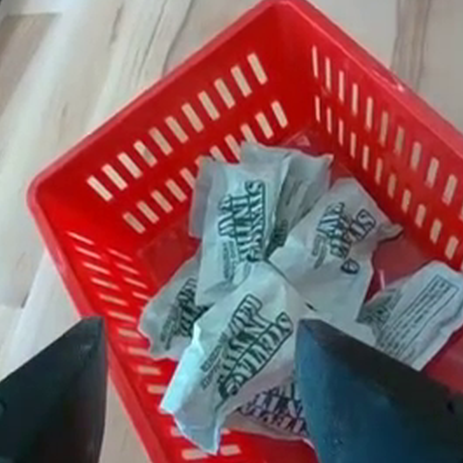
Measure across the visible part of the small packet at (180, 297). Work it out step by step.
Real size: about 3.6 cm
Endpoints: (150, 356), (198, 264)
Apparent size = sqrt((198 - 150)^2 + (356 - 264)^2) = 104 px
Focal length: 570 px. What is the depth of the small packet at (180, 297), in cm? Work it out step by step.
Distance = focal length * real size / apparent size = 570 * 3.6 / 104 = 19.7 cm
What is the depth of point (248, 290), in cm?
15.8
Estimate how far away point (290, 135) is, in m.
0.221
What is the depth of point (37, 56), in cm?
30.6
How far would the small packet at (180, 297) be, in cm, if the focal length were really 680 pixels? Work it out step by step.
Distance = focal length * real size / apparent size = 680 * 3.6 / 104 = 23.5 cm
